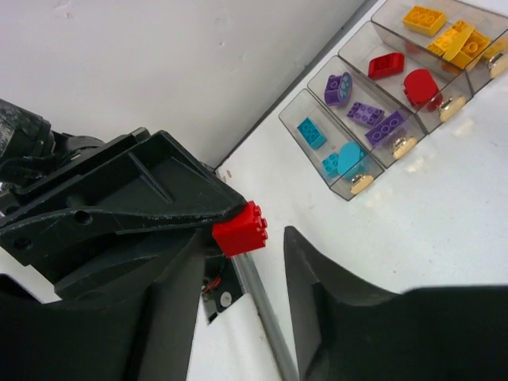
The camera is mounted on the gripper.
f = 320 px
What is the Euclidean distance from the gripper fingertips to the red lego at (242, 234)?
Around 0.7 cm, I'd say.
